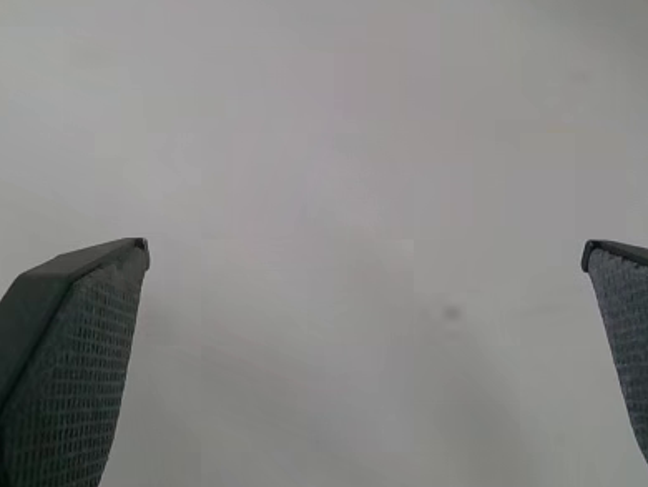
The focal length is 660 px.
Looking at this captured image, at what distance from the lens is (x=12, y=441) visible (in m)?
0.061

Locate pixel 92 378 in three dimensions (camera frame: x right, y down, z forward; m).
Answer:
(-0.028, 0.016, 0.080)

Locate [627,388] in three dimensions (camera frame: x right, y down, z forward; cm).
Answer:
(4.3, 2.1, 9.5)

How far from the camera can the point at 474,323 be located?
0.155m

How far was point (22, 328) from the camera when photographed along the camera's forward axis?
0.068 meters

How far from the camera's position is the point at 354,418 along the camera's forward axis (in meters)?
0.136

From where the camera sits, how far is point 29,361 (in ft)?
0.212

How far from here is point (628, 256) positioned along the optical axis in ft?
0.310

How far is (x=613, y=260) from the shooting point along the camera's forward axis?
9.8cm

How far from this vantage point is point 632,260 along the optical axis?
93mm

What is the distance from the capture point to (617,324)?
98mm
